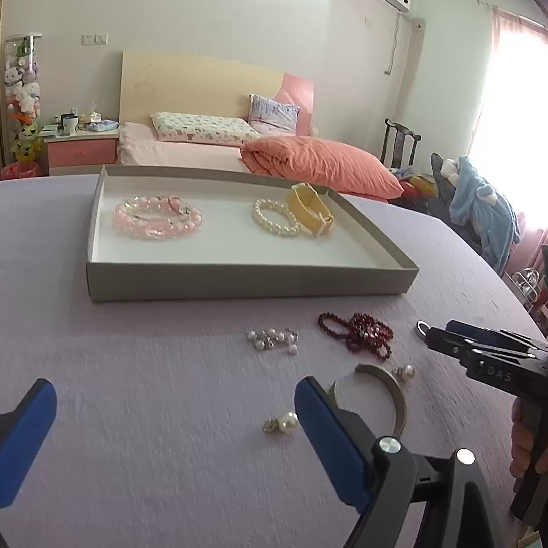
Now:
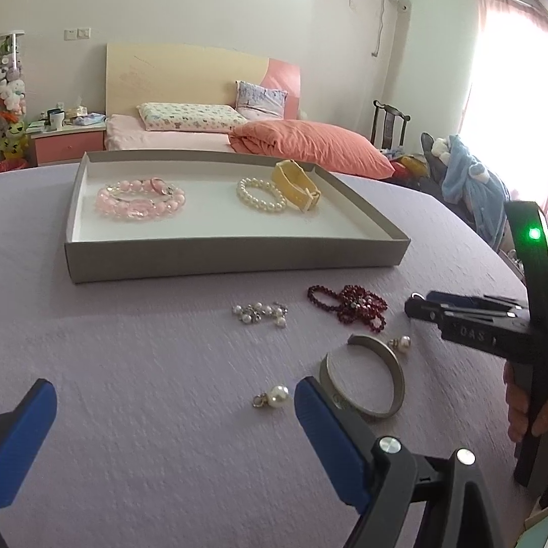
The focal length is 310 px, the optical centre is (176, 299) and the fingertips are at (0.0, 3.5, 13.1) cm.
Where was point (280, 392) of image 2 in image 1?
[290, 418]
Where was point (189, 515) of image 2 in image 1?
[200, 532]
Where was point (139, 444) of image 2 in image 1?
[156, 464]
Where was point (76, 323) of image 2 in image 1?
[95, 342]
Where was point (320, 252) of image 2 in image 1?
[331, 279]
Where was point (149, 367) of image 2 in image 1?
[166, 389]
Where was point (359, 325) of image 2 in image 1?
[366, 353]
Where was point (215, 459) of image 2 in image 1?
[226, 480]
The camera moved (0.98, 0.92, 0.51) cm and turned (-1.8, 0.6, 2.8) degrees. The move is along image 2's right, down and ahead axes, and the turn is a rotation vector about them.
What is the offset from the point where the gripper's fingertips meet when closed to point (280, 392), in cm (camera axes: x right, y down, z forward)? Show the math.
Same point in image 1: (290, 418)
Lens distortion: too large to triangulate
Estimated depth: about 15.4 cm
Right of the camera: about 5.6 cm
Down from the camera: about 5.0 cm
Offset = (right, down, depth) - fingertips = (5.6, 5.0, 15.4) - (0.0, 3.5, 13.1) = (5.6, 1.5, 2.3) cm
Between the fingers? no
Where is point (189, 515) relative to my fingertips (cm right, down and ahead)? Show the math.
Same point in image 1: (200, 532)
Lens distortion: too large to triangulate
Estimated depth: about 11.4 cm
Right of the camera: about 0.6 cm
Down from the camera: about 9.7 cm
Offset = (right, down, depth) - fingertips = (0.6, 9.7, 11.4) - (0.0, 3.5, 13.1) = (0.6, 6.2, -1.7) cm
Between the fingers? no
